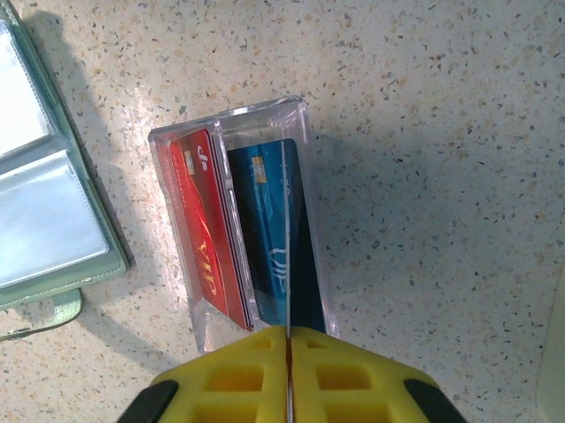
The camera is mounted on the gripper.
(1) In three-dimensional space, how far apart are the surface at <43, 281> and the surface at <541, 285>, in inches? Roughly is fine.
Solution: The distance is about 11 in.
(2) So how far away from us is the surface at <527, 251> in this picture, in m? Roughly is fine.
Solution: Roughly 0.17 m.
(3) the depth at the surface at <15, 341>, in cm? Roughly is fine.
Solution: The camera is 23 cm from the surface at <15, 341>.
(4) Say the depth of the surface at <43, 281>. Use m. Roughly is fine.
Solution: About 0.21 m from the camera.
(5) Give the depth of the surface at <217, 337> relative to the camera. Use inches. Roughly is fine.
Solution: Maybe 8 in.
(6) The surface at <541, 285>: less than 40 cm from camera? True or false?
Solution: true
